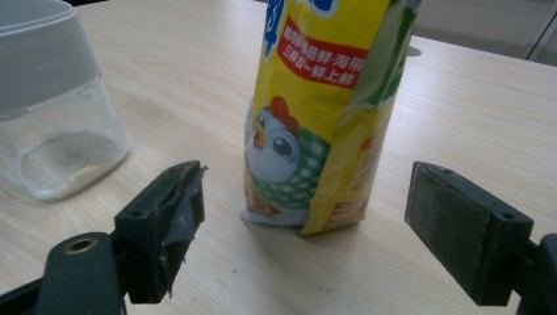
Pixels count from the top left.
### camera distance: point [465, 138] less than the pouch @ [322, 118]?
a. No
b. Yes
a

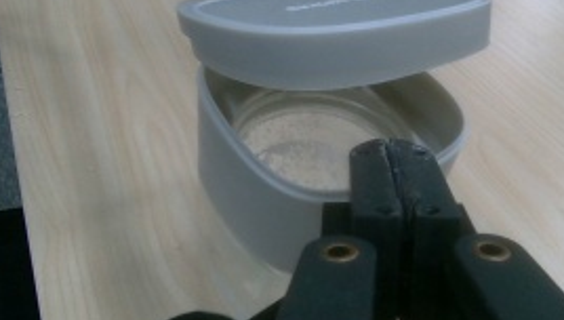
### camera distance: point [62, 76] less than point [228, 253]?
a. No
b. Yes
a

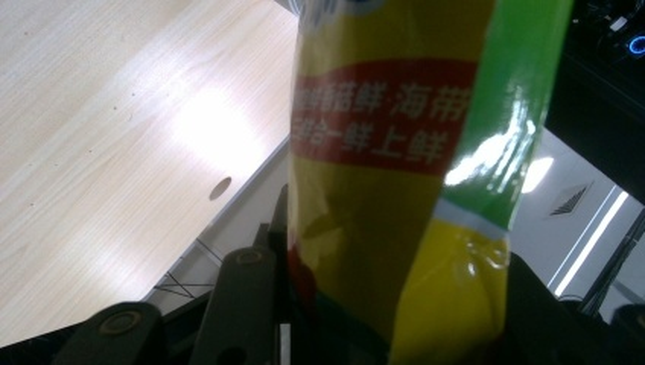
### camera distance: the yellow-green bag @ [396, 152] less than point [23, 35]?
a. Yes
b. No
a

